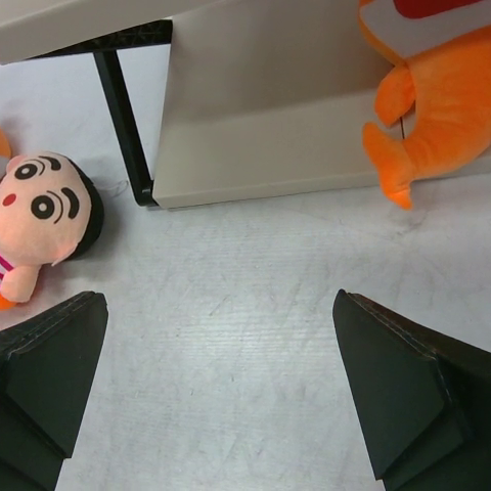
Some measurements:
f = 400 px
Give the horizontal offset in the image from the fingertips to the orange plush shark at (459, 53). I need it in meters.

Right by 0.165m

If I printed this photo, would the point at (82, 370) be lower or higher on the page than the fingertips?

Lower

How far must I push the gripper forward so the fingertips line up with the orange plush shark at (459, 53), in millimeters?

191mm

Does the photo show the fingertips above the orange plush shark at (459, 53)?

No

